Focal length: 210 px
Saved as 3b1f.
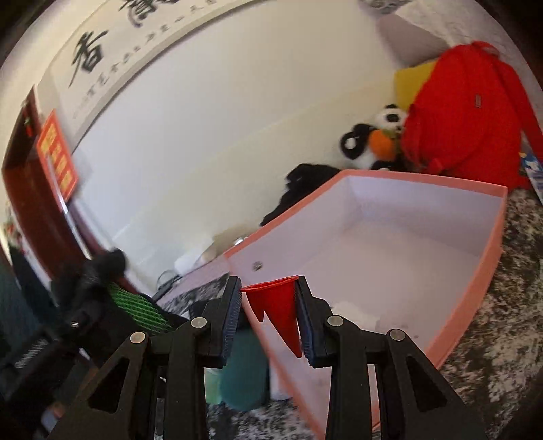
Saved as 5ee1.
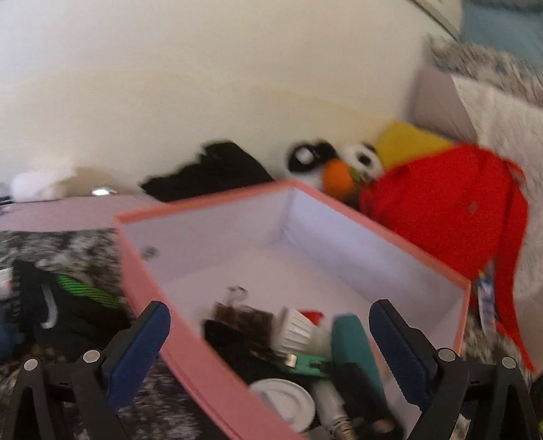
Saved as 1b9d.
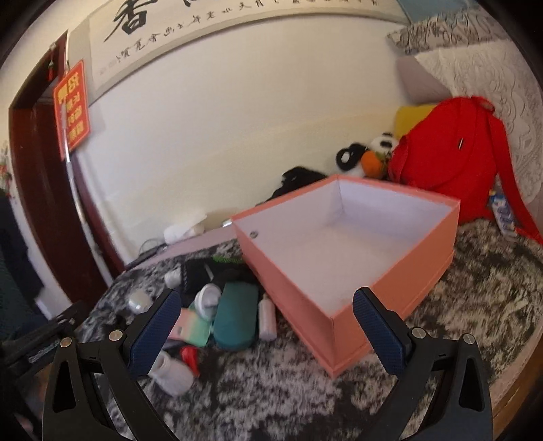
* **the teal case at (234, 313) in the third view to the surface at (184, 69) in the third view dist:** 34.6 inches
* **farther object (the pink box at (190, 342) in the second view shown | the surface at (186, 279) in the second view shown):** the surface at (186, 279) in the second view shown
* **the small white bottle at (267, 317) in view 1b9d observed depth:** 11.8 inches
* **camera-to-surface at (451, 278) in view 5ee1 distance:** 9.5 inches
